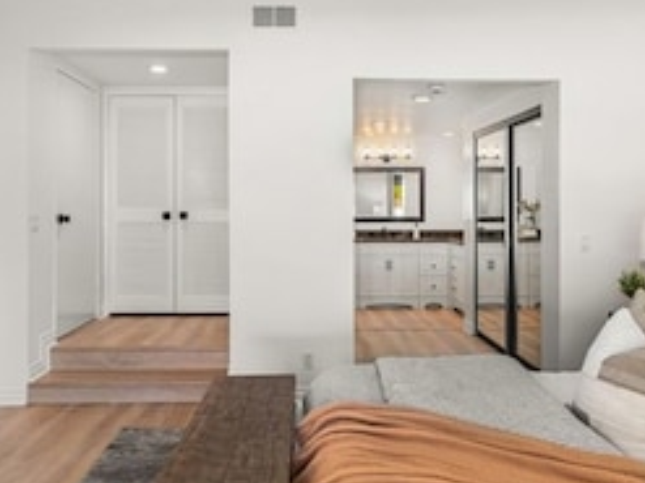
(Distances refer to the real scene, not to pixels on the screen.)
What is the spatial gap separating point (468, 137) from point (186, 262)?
2891mm

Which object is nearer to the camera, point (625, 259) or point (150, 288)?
point (625, 259)

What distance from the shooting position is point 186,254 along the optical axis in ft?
18.2

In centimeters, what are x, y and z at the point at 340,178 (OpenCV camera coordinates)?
(10, -40, 373)

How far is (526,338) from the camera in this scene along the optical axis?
4.46 metres

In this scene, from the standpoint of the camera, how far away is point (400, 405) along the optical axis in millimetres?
1944

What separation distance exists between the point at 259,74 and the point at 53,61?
1.38 metres

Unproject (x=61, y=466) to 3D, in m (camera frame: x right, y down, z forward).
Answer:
(-1.22, 1.03, 2.92)

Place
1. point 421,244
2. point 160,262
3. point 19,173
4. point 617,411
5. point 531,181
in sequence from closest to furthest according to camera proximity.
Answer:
point 617,411
point 19,173
point 531,181
point 160,262
point 421,244

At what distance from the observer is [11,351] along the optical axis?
3.71 metres

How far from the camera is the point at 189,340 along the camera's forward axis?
446cm

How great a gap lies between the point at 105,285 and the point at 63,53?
2376 mm

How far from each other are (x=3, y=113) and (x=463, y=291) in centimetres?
432

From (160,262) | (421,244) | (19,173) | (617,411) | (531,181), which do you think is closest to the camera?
(617,411)

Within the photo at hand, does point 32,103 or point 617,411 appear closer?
point 617,411

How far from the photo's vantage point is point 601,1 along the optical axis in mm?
3700

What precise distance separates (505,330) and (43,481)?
11.3 ft

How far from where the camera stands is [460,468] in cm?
144

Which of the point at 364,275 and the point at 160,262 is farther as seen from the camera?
the point at 364,275

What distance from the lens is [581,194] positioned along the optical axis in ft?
12.5

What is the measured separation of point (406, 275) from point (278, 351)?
3408mm

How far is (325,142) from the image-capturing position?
12.1 ft

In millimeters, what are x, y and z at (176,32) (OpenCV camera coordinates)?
(-881, -1265, 3596)
